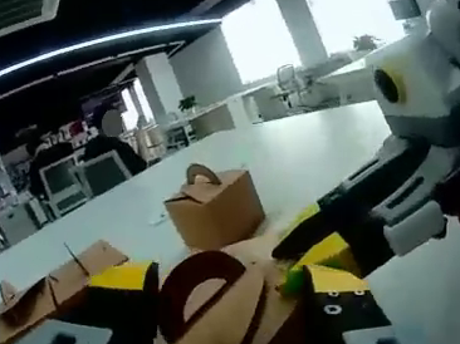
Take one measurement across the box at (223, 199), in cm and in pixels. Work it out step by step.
Real size ≈ 13.0 cm
Opposite edges: (172, 220), (254, 187)
Apparent size = √((254 - 172)² + (220 - 187)²) = 88 px
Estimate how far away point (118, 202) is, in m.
0.80
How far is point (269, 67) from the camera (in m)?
4.83
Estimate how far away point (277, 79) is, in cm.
456.1
